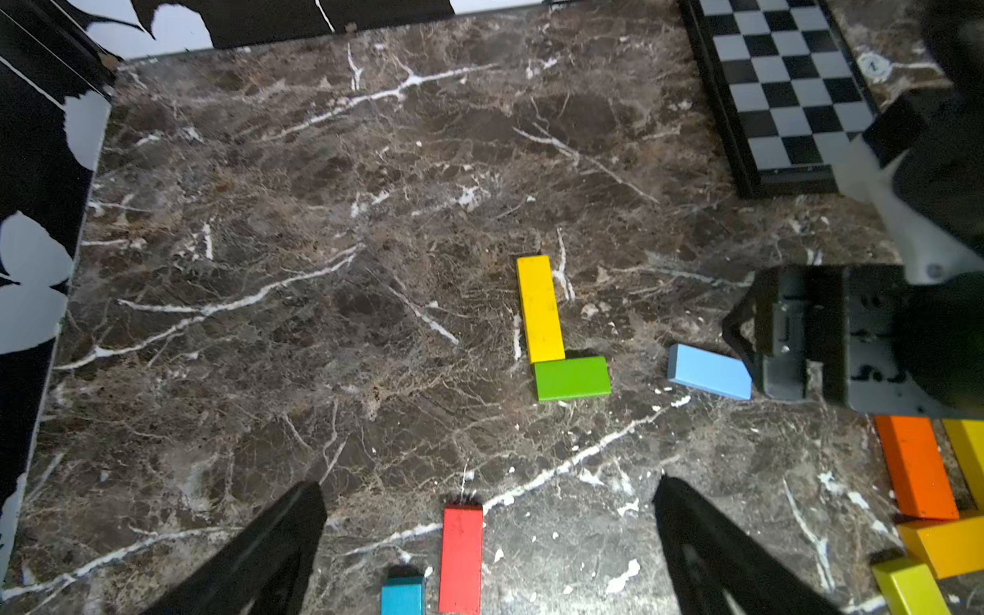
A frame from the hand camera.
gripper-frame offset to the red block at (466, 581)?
Left by 12 mm, then down by 192 mm, then forward by 72 mm.

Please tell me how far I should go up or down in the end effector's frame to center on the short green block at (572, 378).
Down by 95 mm.

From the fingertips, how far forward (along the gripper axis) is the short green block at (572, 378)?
About 163 mm.

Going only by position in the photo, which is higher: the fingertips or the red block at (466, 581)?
The fingertips.

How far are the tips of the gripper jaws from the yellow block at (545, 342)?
About 206 mm.

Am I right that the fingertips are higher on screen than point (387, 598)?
Yes.

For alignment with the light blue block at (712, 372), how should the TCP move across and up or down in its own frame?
Right by 189 mm, then down by 91 mm.

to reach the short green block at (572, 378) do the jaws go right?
Yes.

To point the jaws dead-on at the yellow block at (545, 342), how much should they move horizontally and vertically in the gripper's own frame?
Right by 52 mm, then down by 76 mm.

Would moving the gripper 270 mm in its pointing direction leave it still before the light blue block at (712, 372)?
No.

